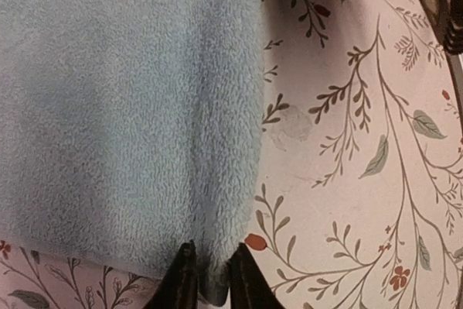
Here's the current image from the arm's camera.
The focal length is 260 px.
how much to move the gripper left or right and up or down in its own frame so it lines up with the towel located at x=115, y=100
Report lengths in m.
0.047 m to the left; 0.044 m up
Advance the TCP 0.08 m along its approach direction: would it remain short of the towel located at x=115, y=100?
nope
